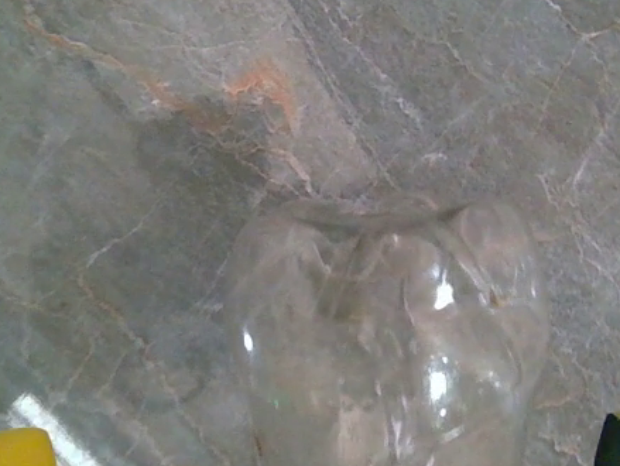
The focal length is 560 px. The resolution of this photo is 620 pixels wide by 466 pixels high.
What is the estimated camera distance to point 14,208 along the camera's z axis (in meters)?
0.127

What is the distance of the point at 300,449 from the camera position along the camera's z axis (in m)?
0.133

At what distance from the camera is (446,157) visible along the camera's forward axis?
144mm

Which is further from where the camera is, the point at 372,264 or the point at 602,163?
the point at 602,163

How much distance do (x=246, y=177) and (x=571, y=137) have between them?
88 mm

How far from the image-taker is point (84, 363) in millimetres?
135

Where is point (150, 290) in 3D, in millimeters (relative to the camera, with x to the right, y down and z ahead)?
(-39, 14, 135)

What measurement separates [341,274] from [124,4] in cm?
7.8

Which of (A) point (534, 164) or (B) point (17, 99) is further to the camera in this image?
(A) point (534, 164)

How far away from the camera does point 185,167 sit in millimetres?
132

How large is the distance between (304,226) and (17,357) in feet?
0.246

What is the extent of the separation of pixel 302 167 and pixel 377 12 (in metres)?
0.042

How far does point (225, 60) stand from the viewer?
0.130 metres

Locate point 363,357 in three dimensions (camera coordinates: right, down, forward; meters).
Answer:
(0.013, 0.029, 0.129)

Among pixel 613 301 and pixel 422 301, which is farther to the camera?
pixel 613 301

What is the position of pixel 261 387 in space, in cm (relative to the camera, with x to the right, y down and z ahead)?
(-1.2, 3.8, 13.6)

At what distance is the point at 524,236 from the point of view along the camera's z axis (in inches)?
5.91

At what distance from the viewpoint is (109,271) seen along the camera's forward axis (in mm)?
133

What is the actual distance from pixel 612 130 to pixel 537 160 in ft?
0.078

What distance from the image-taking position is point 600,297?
0.158 m
